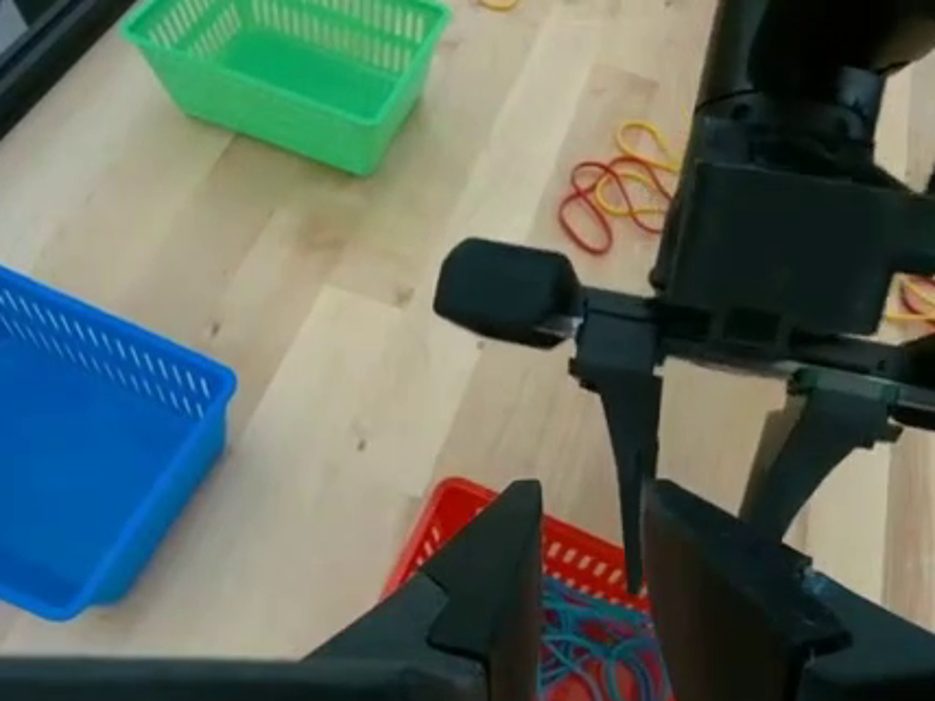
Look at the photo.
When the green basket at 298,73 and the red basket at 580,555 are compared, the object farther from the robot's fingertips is the green basket.
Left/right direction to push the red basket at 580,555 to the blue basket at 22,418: left.
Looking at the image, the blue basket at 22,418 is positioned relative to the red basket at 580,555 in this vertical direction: up.
